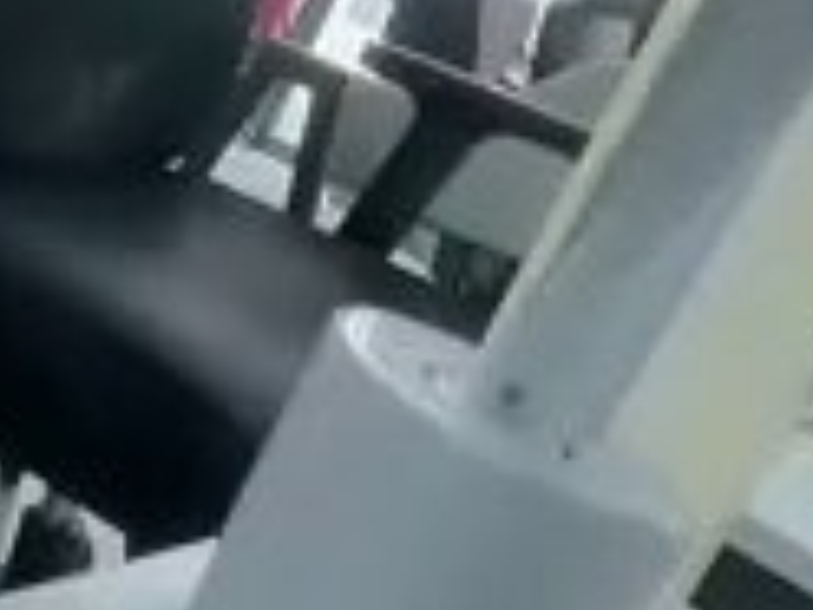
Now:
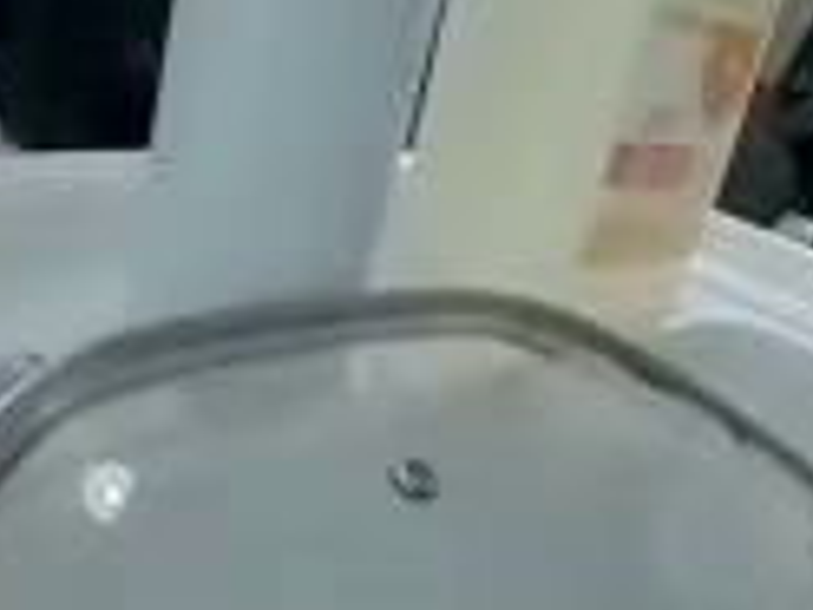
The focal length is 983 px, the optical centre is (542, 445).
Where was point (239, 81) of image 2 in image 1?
out of view
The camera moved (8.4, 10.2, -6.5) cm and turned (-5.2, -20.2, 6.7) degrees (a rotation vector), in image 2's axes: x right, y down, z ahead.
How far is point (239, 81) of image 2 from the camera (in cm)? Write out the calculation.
Match in image 1: out of view, so can't triangulate
Estimated depth ≈ 18.9 cm
